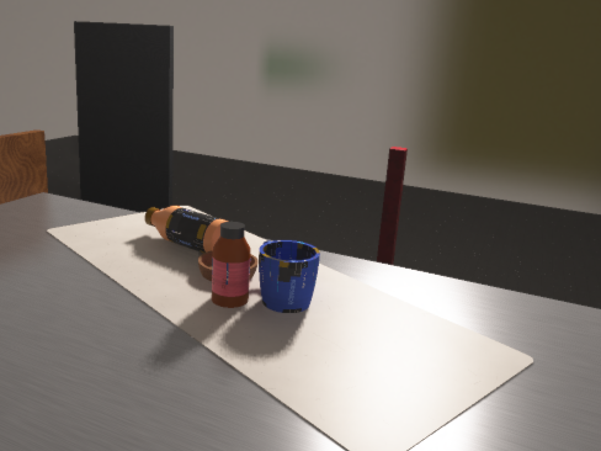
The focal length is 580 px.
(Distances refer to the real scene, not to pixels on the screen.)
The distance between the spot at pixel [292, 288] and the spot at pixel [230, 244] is 9.1 cm.
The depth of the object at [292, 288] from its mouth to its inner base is 6.7 cm.
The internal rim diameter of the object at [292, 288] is 6.7 cm.
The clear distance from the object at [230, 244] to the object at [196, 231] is 10.1 cm.
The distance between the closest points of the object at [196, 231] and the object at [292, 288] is 8.8 cm.
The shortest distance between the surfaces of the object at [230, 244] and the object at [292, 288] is 1.0 cm.
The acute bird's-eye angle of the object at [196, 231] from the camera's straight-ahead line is 57°.
